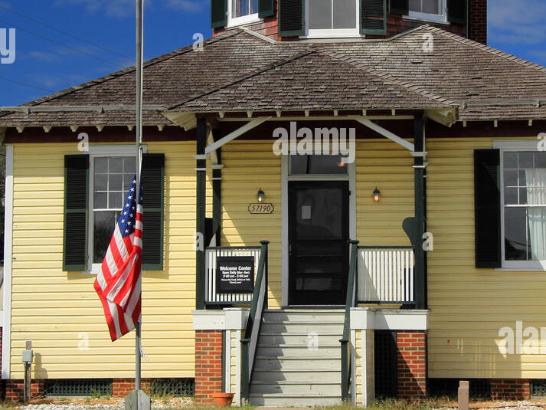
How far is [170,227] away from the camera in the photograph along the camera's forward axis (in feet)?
55.3

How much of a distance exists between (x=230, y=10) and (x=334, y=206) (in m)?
5.49

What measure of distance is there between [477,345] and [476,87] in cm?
452

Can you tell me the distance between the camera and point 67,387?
1688cm

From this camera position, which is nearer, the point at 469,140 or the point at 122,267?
the point at 122,267

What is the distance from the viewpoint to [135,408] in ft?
37.5

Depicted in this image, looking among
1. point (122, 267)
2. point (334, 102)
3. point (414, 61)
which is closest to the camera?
point (122, 267)

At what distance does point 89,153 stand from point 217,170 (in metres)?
2.46

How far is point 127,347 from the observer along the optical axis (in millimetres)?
16837

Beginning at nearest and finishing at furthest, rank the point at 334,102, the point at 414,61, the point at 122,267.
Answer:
the point at 122,267, the point at 334,102, the point at 414,61

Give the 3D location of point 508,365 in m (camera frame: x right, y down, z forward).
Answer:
(3.97, 2.71, 16.10)

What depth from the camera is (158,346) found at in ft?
54.8

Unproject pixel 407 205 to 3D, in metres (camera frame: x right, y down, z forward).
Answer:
(2.31, 0.01, 16.45)

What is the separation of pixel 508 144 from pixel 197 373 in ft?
21.2

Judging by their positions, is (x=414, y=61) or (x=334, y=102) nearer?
(x=334, y=102)

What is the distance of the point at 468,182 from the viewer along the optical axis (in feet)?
53.8

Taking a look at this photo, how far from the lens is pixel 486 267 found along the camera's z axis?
16.2m

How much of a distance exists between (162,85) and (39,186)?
2838mm

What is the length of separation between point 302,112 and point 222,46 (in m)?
4.74

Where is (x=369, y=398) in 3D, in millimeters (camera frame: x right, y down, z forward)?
(1431, 2856, 14253)

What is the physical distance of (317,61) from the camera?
16546 millimetres

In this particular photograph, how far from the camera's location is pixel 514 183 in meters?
16.4
